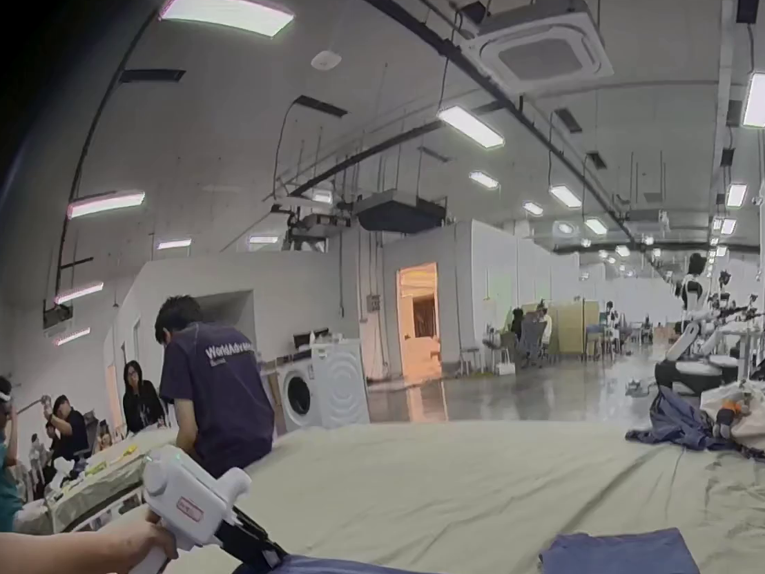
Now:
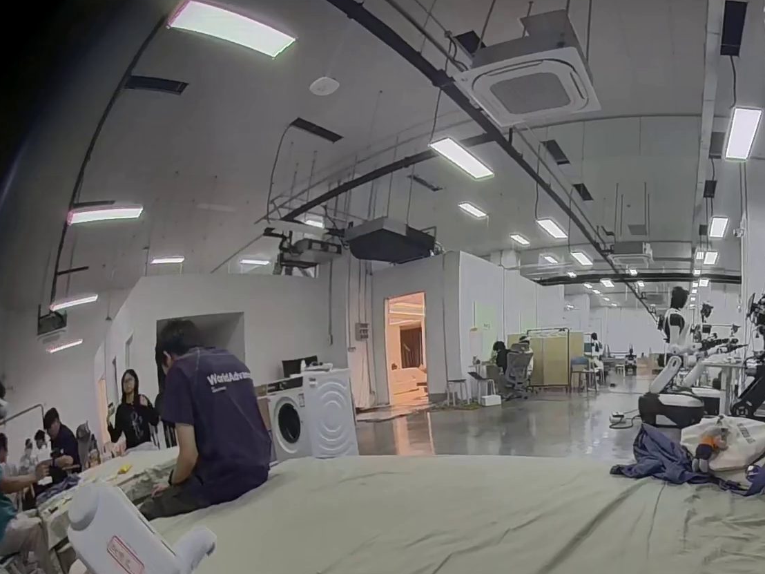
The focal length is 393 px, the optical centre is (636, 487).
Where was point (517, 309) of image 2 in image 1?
[531, 278]
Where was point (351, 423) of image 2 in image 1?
[363, 393]
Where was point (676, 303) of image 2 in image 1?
[694, 270]
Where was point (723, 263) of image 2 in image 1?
[742, 232]
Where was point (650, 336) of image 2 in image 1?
[666, 305]
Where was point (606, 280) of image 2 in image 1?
[622, 249]
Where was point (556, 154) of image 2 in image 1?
[569, 122]
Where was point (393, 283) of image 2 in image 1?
[404, 254]
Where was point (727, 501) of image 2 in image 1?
[751, 469]
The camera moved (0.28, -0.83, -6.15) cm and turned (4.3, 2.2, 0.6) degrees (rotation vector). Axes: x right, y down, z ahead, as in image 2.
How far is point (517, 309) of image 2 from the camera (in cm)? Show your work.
In image 1: (531, 278)
Lens distortion: too large to triangulate
Depth by eye ≈ 725.8 cm
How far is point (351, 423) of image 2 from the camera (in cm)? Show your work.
In image 1: (363, 393)
Lens distortion: too large to triangulate
Depth by eye ≈ 285.9 cm
